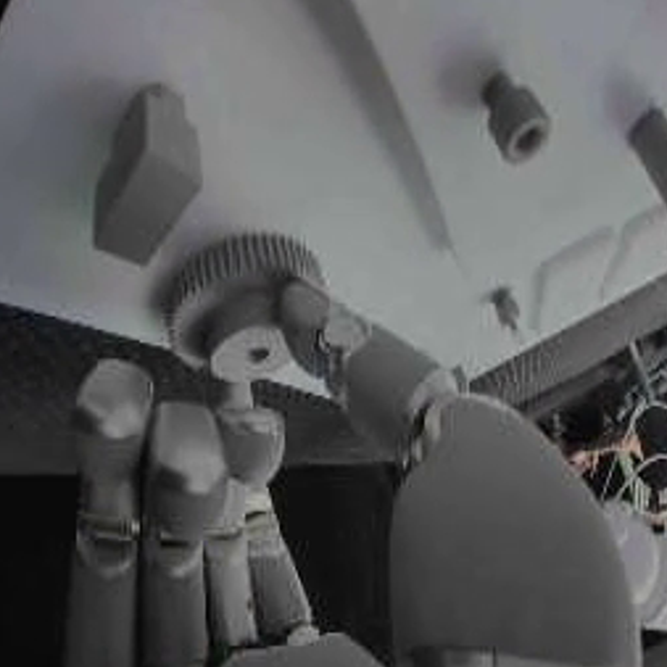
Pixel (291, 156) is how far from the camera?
The camera is 3.7 inches from pixel (291, 156).
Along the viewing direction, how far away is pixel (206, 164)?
Estimated at 3.4 inches.
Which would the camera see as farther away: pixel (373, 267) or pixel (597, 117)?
I'd go with pixel (373, 267).
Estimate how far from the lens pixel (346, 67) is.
About 3.1 inches from the camera.
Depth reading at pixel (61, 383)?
5.1 inches.
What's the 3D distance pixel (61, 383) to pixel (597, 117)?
approx 8.6 inches
